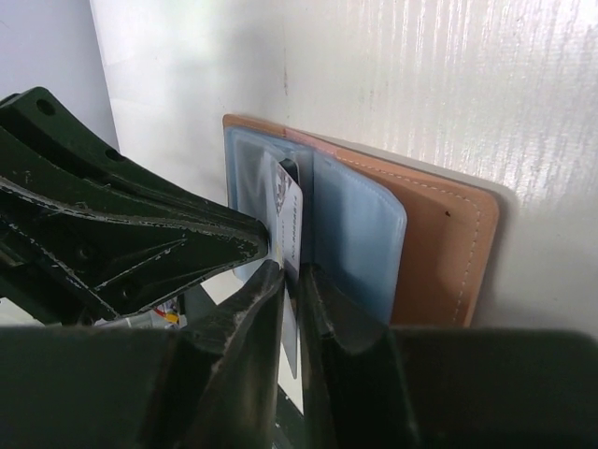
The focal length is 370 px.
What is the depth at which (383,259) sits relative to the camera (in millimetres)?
115

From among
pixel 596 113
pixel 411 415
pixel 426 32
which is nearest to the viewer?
pixel 411 415

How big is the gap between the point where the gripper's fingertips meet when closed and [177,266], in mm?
59

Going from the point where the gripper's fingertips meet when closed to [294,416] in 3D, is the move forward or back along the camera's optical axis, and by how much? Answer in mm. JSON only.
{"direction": "forward", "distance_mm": 84}

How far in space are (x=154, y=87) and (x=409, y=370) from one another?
369 mm

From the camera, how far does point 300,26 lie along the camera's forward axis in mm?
139

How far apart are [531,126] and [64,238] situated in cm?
16.8

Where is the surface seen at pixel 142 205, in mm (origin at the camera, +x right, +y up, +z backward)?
(-65, 7, -153)

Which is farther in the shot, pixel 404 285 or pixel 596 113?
pixel 404 285

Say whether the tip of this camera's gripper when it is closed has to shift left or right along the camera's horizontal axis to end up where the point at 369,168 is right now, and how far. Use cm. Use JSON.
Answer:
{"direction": "right", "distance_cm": 2.6}

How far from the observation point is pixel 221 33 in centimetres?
19.7

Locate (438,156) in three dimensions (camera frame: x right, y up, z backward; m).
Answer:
(0.039, 0.018, -0.100)

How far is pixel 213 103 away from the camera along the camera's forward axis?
22.8 cm

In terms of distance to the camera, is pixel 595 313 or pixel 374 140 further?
pixel 374 140

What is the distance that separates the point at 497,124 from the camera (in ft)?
0.279

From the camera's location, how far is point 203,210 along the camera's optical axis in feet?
0.541

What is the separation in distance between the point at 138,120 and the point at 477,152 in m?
0.438

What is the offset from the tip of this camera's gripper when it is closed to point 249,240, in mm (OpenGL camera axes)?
(-19, 10, -17)

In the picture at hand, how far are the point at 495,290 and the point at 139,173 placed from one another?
14.6 centimetres

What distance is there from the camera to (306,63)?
0.141m

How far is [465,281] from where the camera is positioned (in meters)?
0.100

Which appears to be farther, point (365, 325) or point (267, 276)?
point (267, 276)

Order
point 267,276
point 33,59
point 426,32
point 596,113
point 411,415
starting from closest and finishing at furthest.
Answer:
point 411,415, point 596,113, point 426,32, point 267,276, point 33,59

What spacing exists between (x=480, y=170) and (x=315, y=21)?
0.268 feet

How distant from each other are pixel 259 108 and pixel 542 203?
0.134 metres

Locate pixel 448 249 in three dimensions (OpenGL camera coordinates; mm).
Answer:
(42, -8, -102)

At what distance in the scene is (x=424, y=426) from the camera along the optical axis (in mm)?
29
